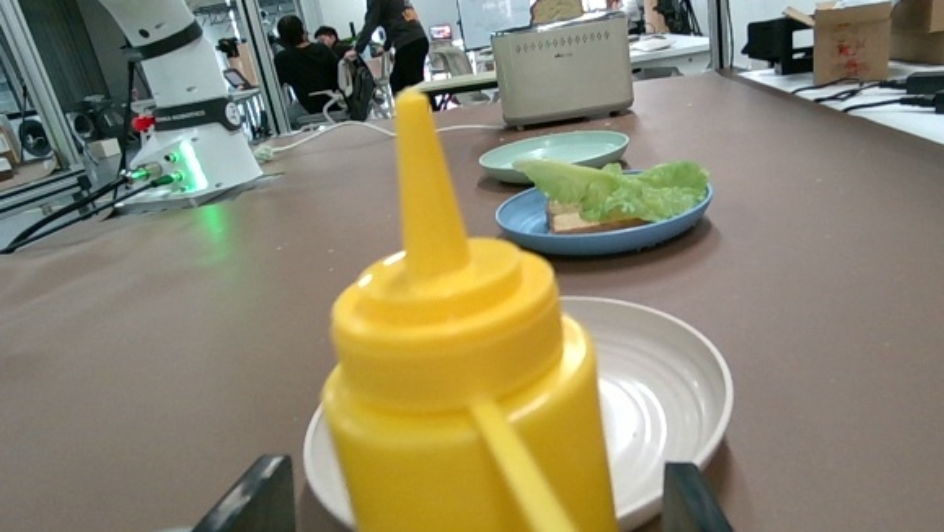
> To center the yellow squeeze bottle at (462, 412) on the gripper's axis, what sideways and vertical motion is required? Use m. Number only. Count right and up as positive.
[0.00, 0.04]
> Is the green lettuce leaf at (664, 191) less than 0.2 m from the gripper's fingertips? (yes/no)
no
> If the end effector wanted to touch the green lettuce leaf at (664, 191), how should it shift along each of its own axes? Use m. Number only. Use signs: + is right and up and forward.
[0.13, 0.06, 0.39]
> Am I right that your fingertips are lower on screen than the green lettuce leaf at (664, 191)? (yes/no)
yes
